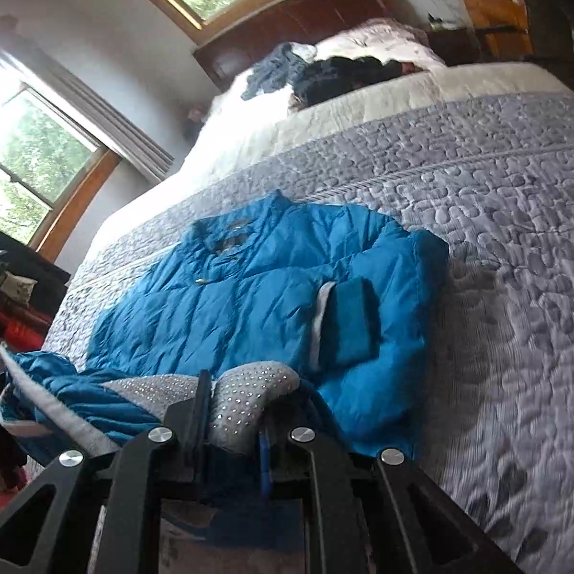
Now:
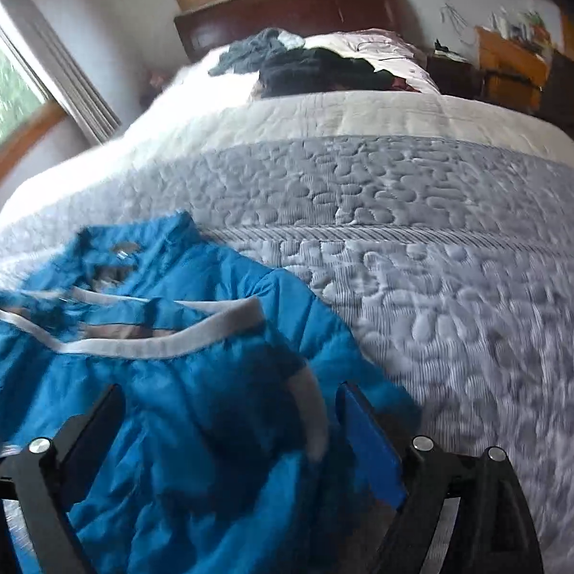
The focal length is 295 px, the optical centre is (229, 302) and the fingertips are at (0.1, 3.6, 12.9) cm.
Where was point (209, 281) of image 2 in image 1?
[307, 220]
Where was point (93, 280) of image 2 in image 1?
[216, 251]
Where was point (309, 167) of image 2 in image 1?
[350, 148]
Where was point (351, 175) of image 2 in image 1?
[378, 146]
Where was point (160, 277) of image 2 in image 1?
[272, 228]
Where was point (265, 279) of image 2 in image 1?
[340, 209]
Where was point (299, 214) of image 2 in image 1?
[351, 176]
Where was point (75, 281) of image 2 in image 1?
[199, 255]
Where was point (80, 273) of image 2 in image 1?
[203, 248]
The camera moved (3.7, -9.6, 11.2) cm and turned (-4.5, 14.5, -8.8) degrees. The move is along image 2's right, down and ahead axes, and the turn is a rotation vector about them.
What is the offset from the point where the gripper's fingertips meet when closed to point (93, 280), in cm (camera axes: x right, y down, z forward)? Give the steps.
In image 1: (216, 251)
Lens distortion: small
Without the rotation = (216, 251) rotated by (4.5, -14.5, 8.8) degrees = (149, 217)
Disparity in y = 217 - 280 = -63 px
Pixels from centre = 217 - 302 = -85 px
Depth = (focal length × move down - pixels from centre × move ahead) / disparity = (295 × (-9.6) - (-85) × 11.2) / (-63) = (-2832 - (-952)) / (-63) = -1880 / (-63) = 29.8 cm
Right of the camera ≈ -14.8 cm
Down from the camera ≈ -2.4 cm
Offset = (right, down, depth) - fingertips = (-14.8, -2.4, 29.8) - (0.1, 3.6, 12.9) = (-14.9, -6.0, 16.9) cm
Between the fingers? no
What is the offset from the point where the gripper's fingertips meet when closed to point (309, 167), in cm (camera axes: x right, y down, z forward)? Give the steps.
In image 1: (350, 148)
Lens distortion: too large to triangulate
Estimated depth ≈ 27.4 cm
Right of the camera ≈ 8.3 cm
Down from the camera ≈ -13.9 cm
Offset = (right, down, depth) - fingertips = (8.3, -13.9, 27.4) - (0.1, 3.6, 12.9) = (8.2, -17.5, 14.5) cm
Between the fingers? no
